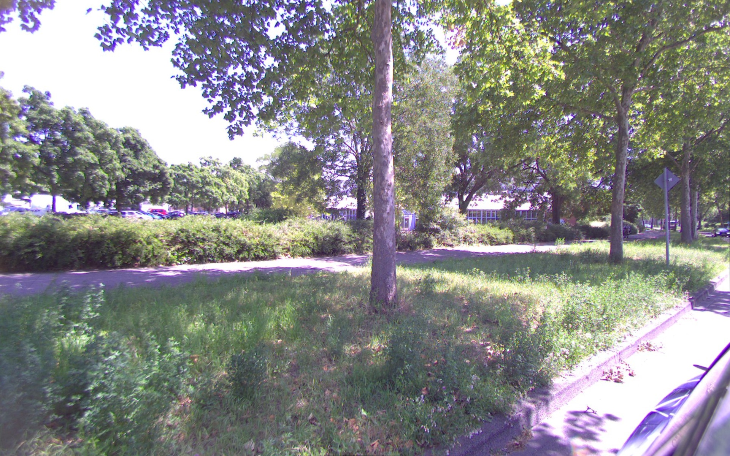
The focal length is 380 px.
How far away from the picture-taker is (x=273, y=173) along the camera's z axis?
67.2 feet

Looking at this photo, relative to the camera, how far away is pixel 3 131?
76.8 ft

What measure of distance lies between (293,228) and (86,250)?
6442 mm

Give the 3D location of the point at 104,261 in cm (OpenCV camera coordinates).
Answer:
(-651, 93, 963)

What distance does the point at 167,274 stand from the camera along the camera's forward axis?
8910 millimetres

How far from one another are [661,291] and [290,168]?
65.6 feet

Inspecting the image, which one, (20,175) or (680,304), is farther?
(20,175)

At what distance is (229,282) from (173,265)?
4.24 meters

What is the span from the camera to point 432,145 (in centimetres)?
1751

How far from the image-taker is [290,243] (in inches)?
521

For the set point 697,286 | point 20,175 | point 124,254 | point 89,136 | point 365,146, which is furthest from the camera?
point 89,136

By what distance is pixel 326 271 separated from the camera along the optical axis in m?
9.18

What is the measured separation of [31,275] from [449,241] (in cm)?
1604

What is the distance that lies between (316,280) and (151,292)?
3017mm

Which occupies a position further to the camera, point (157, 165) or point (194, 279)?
point (157, 165)

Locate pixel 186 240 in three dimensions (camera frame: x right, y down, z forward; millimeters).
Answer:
(-5005, 461, 10899)

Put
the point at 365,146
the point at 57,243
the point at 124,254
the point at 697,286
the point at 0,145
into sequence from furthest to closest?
the point at 0,145, the point at 365,146, the point at 124,254, the point at 57,243, the point at 697,286

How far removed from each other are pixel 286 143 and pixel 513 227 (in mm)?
15234

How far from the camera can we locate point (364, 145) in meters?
20.9

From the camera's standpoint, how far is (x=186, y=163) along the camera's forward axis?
53787mm

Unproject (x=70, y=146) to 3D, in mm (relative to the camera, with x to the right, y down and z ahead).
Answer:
(-21748, -5602, 28317)

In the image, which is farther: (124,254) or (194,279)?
(124,254)

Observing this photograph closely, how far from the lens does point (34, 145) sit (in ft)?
94.1
